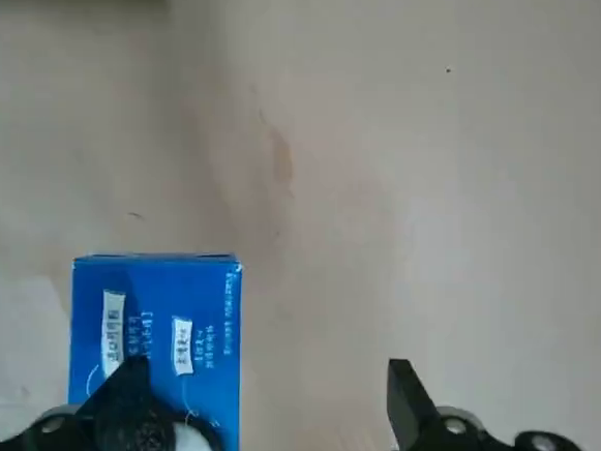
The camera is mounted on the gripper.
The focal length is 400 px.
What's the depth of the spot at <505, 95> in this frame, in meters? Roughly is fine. 0.40 m
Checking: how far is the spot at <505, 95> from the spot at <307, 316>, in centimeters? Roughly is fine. 35 cm
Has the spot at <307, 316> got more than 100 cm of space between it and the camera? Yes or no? No
